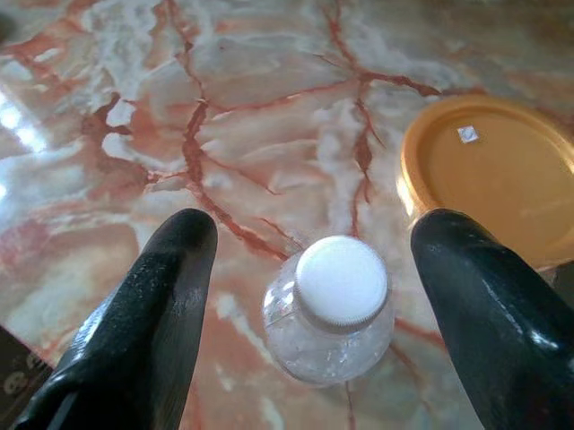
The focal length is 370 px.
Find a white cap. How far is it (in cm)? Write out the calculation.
Position in the image: (342, 281)
Endpoints: (308, 247), (374, 313)
Size in pixels = √((374 - 308)² + (313 - 247)²) = 93 px
Real size ≈ 2.7 cm
Distance from the camera = focal length × real size / size in pixels = 370 × 2.7 / 93 = 10.7 cm
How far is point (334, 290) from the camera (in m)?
0.108
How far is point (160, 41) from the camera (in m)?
0.360
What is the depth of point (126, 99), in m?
0.322
